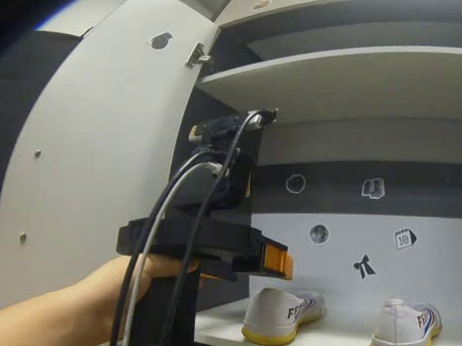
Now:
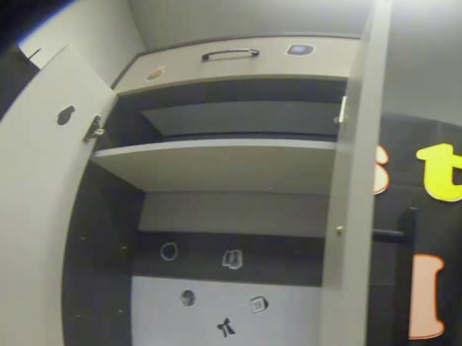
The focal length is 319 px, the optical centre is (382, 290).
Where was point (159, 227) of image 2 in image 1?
[283, 159]
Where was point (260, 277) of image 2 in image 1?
[406, 208]
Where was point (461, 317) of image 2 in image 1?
out of view
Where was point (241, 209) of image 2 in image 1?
[380, 135]
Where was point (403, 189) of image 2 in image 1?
out of view
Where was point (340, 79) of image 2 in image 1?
out of view
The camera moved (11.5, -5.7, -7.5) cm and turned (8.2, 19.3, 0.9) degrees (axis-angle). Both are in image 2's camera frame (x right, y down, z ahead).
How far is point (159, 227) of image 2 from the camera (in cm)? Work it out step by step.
In image 1: (283, 159)
Lens distortion: too large to triangulate
Depth by eye ≈ 60.6 cm
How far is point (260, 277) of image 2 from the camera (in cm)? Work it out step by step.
In image 1: (406, 208)
Lens distortion: too large to triangulate
Depth by eye ≈ 66.3 cm
